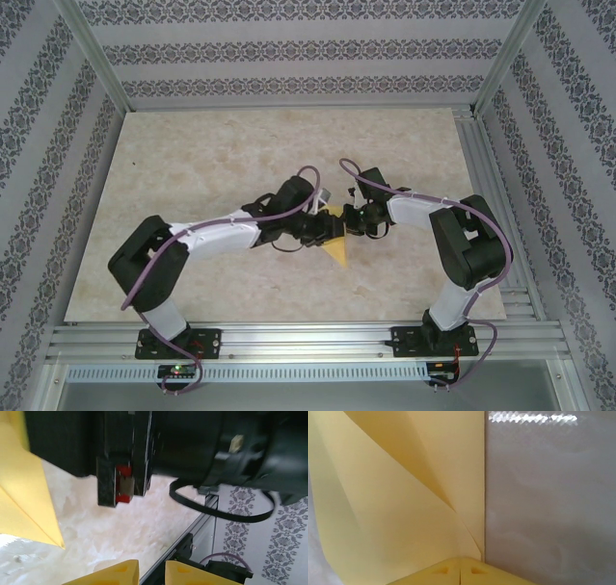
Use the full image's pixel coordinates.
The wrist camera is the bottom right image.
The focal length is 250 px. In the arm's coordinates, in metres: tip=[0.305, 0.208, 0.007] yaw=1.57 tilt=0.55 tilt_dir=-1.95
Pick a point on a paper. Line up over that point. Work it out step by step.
Paper: at (397, 481)
Where the gripper would land: (463, 568)
Gap right in the image ≈ -0.023 m
Gap up in the image ≈ 0.034 m
Image right, in the arm's axes = (cos(yaw), sin(yaw)) = (cos(1.57), sin(1.57)) = (0.001, 1.000)
Image up, in the arm's axes = (-sin(yaw), cos(yaw)) = (-1.000, 0.001)
Move = gap right × image right + gap up × image up = -0.023 × (0.001, 1.000) + 0.034 × (-1.000, 0.001) = (-0.034, -0.023) m
Goal = tip + move = (0.305, 0.208) + (-0.034, -0.023) = (0.271, 0.185) m
Distance to move = √((-0.034)² + (-0.023)²) = 0.041 m
Lined up before the move (within 0.02 m)? 0.041 ≥ 0.02, so no
